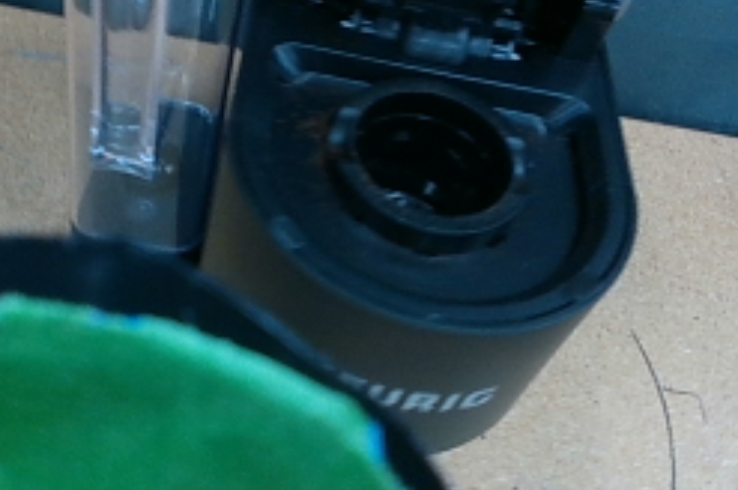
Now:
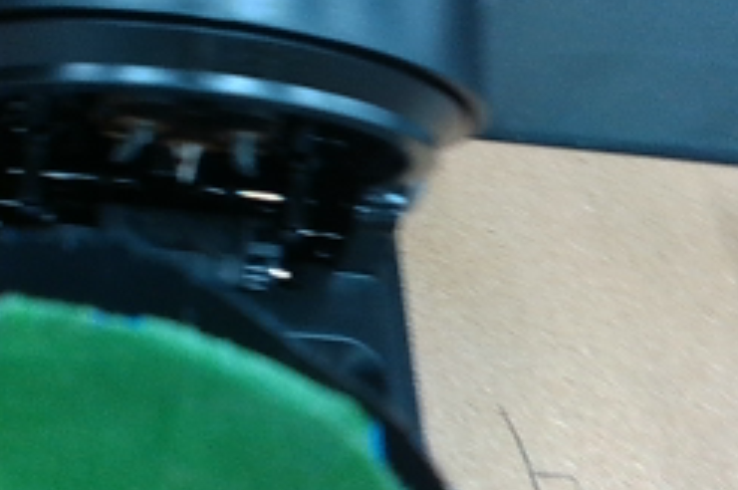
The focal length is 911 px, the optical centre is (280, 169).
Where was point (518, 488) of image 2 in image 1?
[646, 398]
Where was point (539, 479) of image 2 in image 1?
[665, 393]
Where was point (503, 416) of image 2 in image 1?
[634, 339]
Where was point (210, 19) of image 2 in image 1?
out of view
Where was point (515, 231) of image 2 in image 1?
[647, 191]
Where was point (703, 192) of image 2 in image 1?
out of view
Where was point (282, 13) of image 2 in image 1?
out of view
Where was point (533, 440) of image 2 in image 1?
[661, 362]
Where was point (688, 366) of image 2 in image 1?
out of view
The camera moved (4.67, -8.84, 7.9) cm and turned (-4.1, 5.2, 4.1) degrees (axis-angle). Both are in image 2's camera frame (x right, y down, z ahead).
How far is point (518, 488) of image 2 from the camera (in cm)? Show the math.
Match in image 1: (646, 398)
Lens distortion: small
Without the rotation = (646, 398) rotated by (4.1, -5.2, -4.1) degrees = (561, 301)
Shift in y = 301 - 488 = -187 px
Pixels from centre = 301 - 169 = 132 px
Depth = (focal length * move down - pixels from centre * move ahead) / shift = (911 * (-8.84) - 132 * 7.9) / (-187) = (-8053.24 - 1042.8) / (-187) = -9096.04 / (-187) = 48.6 cm
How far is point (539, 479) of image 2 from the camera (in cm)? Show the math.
Match in image 1: (665, 393)
Lens distortion: small
Without the rotation = (665, 393) rotated by (4.1, -5.2, -4.1) degrees = (578, 295)
Shift in y = 295 - 479 = -184 px
Pixels from centre = 295 - 169 = 126 px
Depth = (focal length * move down - pixels from centre * move ahead) / shift = (911 * (-8.84) - 126 * 7.9) / (-184) = (-8053.24 - 995.4) / (-184) = -9048.64 / (-184) = 49.2 cm
